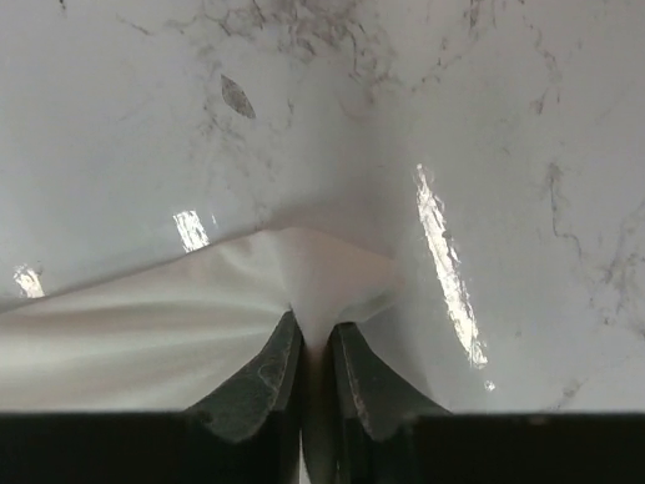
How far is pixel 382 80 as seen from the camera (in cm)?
13.4

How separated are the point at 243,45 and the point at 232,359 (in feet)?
0.310

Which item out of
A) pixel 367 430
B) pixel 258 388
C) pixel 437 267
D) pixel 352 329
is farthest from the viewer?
pixel 437 267

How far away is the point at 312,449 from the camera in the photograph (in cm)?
12.8

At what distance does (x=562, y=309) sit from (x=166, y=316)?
0.123 meters

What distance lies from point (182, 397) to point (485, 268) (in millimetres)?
106

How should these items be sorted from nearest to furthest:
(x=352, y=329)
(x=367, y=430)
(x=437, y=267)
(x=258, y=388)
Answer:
(x=367, y=430) → (x=258, y=388) → (x=352, y=329) → (x=437, y=267)

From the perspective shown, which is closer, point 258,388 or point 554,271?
point 258,388

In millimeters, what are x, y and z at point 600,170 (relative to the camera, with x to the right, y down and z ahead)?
(78, -20, 136)

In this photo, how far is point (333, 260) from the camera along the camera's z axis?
144 millimetres

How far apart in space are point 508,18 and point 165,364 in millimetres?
144

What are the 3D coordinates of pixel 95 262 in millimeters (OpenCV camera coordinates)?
(-71, 7, 153)

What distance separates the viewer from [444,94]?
0.134 metres

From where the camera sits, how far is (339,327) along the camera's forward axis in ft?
0.421

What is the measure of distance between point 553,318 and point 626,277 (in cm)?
2.4

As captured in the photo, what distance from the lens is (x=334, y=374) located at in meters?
0.110

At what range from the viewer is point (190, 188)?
0.476 ft

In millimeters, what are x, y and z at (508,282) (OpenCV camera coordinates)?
(56, 12, 146)

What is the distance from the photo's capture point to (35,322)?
15.7 cm

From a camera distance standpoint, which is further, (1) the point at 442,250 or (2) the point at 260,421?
(1) the point at 442,250

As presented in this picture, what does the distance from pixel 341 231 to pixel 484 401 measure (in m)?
0.073

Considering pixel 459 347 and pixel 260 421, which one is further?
pixel 459 347

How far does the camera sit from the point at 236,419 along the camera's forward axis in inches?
2.85
